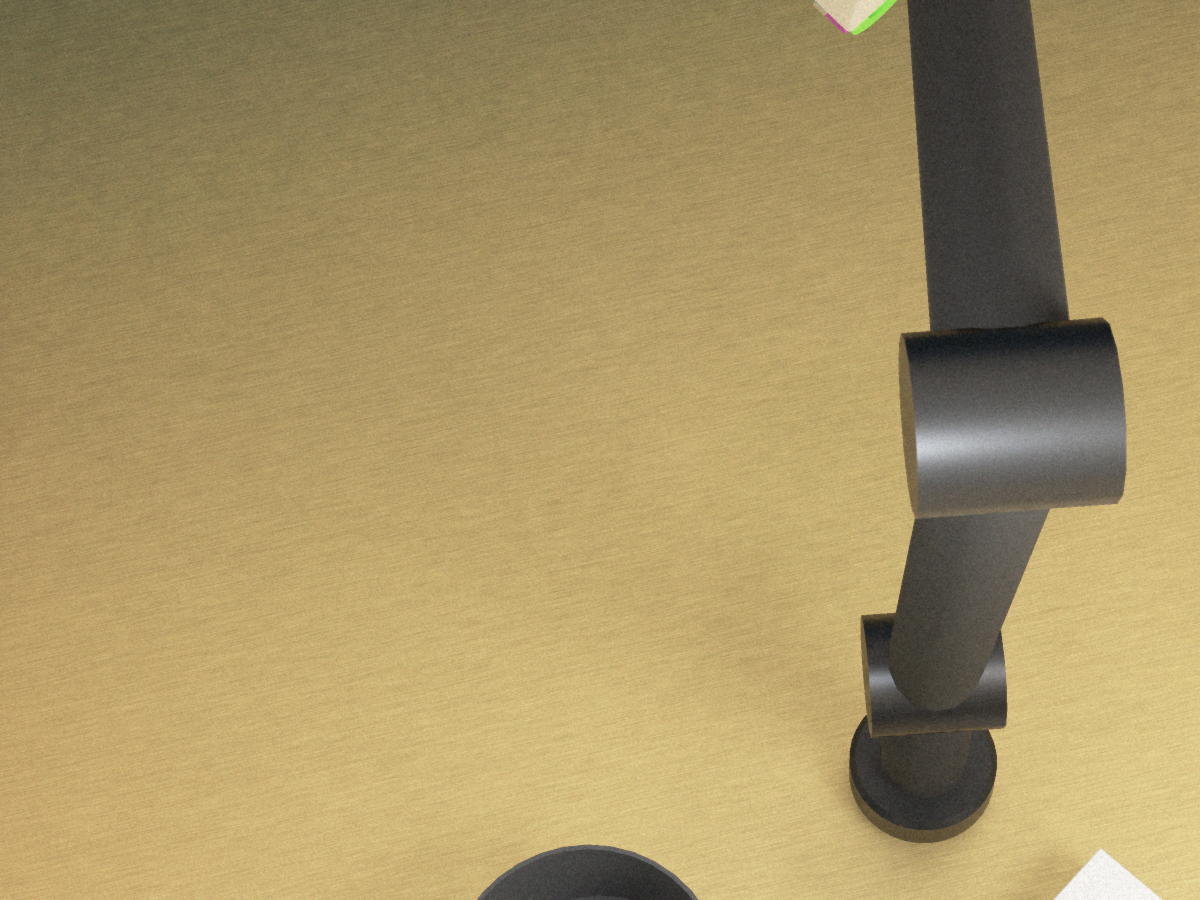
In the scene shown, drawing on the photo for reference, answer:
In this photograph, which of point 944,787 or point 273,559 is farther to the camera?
point 273,559

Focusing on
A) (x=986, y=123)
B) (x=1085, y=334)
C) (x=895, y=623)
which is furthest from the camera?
(x=895, y=623)

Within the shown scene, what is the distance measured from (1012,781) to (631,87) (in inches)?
24.63

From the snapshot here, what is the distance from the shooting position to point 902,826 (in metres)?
1.558

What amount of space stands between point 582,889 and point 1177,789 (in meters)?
0.396

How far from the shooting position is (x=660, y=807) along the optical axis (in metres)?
1.610

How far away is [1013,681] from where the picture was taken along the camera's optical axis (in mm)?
1630

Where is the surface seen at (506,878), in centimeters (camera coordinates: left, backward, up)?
(5.8, -150.0, -26.6)

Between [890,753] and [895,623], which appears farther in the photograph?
[890,753]

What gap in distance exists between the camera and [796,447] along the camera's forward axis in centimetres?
172.3

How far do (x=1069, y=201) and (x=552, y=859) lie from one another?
64.9 cm

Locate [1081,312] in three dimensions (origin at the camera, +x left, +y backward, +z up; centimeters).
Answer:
(-35.0, -175.4, 10.0)

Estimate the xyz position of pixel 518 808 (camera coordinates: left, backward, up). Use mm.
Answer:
(55, -1618, -240)

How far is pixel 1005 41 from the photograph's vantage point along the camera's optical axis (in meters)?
1.064

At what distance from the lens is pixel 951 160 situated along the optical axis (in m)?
1.018

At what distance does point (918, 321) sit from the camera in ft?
5.781

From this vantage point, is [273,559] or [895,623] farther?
[273,559]

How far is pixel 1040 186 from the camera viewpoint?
1009 mm

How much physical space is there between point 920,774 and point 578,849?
221mm

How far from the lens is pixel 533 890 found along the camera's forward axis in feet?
5.063

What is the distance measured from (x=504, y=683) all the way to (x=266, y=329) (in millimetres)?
343

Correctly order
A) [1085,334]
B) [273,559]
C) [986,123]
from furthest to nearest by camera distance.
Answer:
[273,559]
[986,123]
[1085,334]

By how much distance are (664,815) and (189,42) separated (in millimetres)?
754
